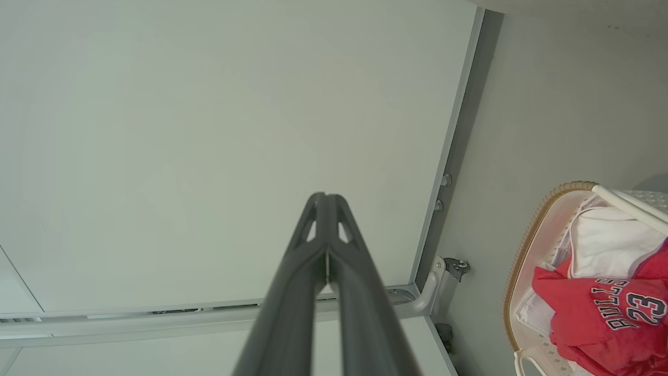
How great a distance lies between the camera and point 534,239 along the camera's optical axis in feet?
1.47

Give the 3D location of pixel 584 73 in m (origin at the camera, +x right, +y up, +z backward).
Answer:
(0.403, 0.184, -0.500)

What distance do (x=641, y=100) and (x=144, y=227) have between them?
98.9 centimetres

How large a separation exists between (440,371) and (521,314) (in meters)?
0.41

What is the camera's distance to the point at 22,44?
506mm

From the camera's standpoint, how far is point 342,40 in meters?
0.62

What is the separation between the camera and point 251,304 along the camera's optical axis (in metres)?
0.95

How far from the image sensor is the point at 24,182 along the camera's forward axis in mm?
634

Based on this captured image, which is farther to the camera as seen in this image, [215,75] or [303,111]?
[303,111]

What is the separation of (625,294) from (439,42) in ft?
1.77

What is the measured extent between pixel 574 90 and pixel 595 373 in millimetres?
420

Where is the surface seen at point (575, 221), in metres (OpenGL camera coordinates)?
(0.303, -0.042, -0.400)

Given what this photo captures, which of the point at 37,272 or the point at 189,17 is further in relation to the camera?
the point at 37,272

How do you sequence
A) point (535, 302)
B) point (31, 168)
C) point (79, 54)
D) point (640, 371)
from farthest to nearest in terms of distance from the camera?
point (31, 168) → point (79, 54) → point (535, 302) → point (640, 371)

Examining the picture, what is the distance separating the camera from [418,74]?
68.5 centimetres

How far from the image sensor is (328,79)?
66.0 cm

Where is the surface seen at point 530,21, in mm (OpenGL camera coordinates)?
(378, 320, -593)

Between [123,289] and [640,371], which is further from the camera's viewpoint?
[123,289]

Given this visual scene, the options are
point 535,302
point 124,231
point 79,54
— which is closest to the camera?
point 535,302

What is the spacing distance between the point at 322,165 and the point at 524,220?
0.45 meters

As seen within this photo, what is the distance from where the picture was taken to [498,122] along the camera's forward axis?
0.70m

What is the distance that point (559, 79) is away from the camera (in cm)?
54.6

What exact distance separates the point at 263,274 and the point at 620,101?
860 mm
